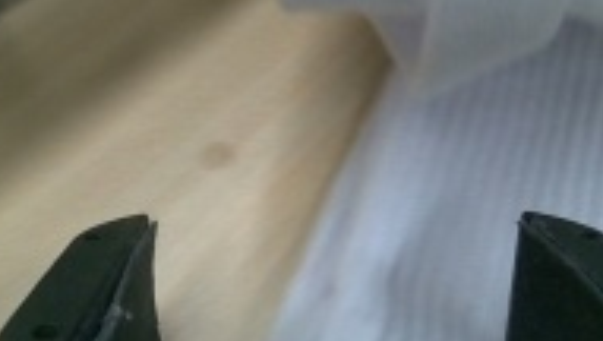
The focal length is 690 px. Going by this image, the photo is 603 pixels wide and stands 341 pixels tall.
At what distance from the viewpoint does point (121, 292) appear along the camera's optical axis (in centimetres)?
7.5

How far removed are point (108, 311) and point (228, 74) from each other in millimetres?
81

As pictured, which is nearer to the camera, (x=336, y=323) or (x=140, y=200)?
(x=336, y=323)

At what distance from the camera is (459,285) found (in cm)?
10.4

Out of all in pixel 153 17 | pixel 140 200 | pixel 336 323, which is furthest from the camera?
pixel 153 17

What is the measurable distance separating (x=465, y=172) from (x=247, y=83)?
0.05 metres

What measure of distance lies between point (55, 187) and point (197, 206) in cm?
2.6

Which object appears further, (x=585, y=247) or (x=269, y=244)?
(x=269, y=244)

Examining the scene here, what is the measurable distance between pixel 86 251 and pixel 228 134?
0.195ft

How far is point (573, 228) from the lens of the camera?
0.286 feet

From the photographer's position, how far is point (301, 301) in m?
0.12

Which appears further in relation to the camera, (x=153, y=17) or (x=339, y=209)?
(x=153, y=17)

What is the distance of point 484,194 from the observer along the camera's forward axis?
11.8 centimetres

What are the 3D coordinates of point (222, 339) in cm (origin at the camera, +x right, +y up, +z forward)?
(-1.3, -2.9, 11.4)

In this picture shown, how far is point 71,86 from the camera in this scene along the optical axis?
0.449 ft

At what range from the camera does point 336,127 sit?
0.14 meters

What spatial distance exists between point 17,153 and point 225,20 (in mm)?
53

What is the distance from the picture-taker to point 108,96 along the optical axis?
13.7 centimetres

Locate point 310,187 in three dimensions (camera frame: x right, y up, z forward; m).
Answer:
(0.002, -0.004, 0.133)

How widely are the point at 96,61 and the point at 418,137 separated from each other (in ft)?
0.22

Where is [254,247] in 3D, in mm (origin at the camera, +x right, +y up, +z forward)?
(-9, -14, 124)

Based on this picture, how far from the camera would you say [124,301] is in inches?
2.96

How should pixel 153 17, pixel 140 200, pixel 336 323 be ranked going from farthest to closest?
pixel 153 17
pixel 140 200
pixel 336 323
